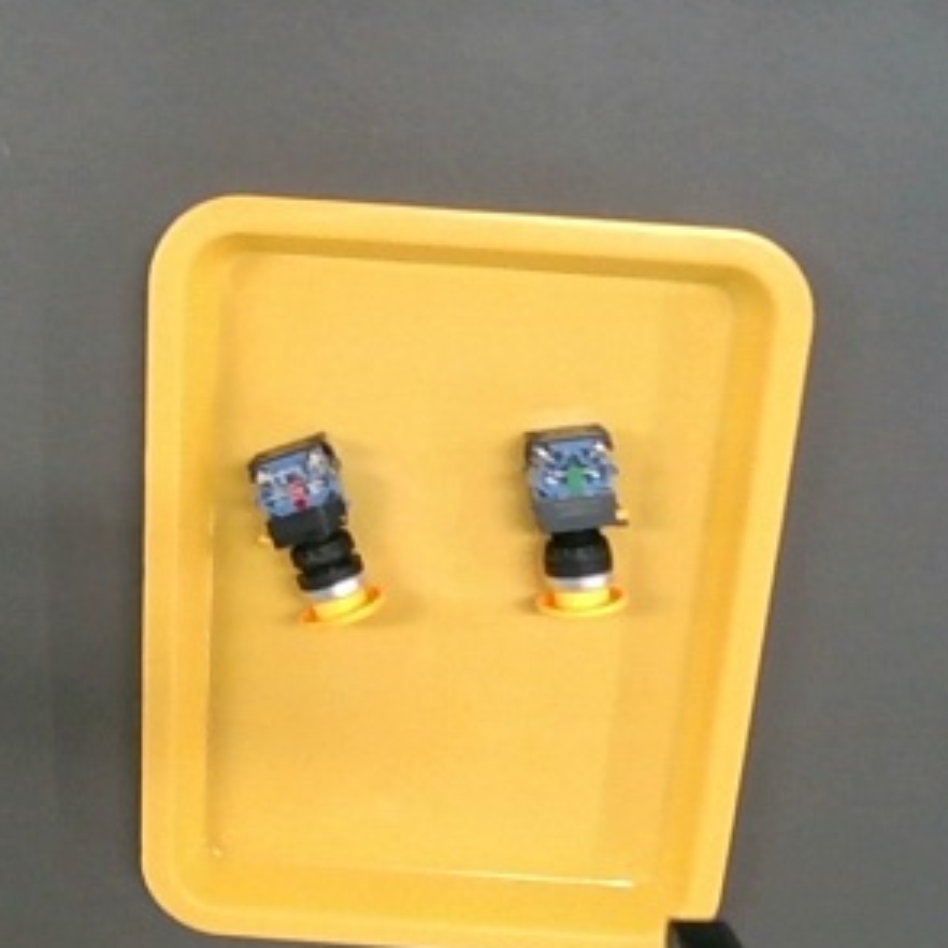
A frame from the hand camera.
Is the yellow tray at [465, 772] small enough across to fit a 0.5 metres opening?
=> yes
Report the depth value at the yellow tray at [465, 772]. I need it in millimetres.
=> 584 millimetres
